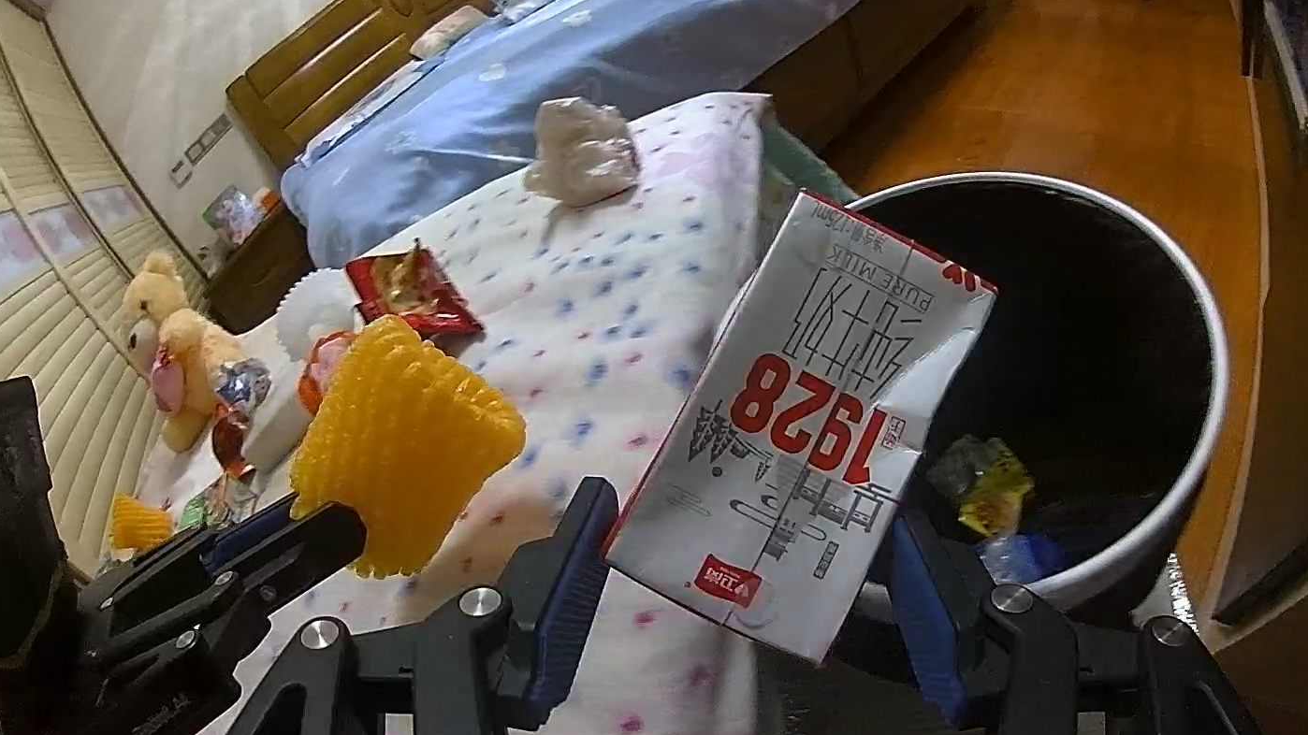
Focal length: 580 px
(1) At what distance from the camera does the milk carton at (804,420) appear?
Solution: The camera is 9.1 cm from the milk carton at (804,420).
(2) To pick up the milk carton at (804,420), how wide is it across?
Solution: Close to 3.6 cm.
